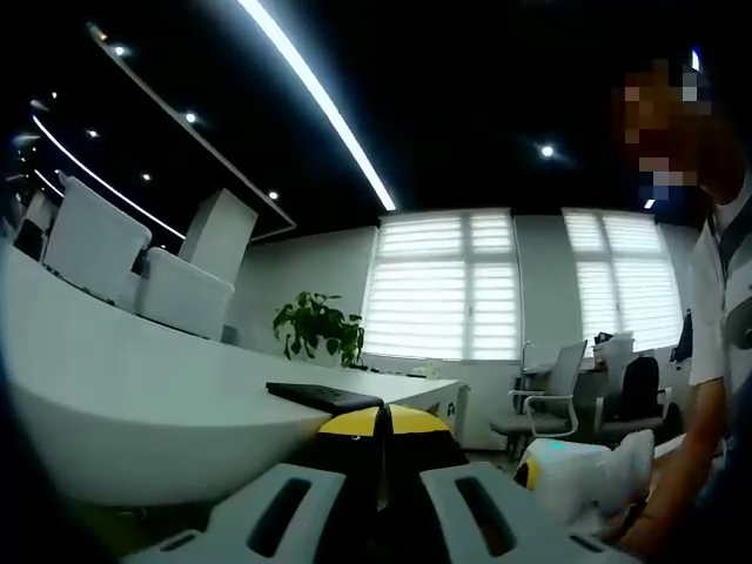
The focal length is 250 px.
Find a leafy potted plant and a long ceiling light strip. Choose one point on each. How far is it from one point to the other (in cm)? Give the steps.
Leafy potted plant: pixel (315, 329), depth: about 101.5 cm
Long ceiling light strip: pixel (321, 99), depth: about 151.2 cm
Difference in the image plane: about 166.9 cm
Depth difference = 151.2 - 101.5 = 49.7 cm
Total distance = sqrt(difference in the image plane^2 + depth difference^2) = sqrt(166.9^2 + 49.7^2) = 174.1 cm
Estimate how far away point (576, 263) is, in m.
2.10
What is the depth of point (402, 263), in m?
2.87
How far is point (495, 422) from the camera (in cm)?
120.5
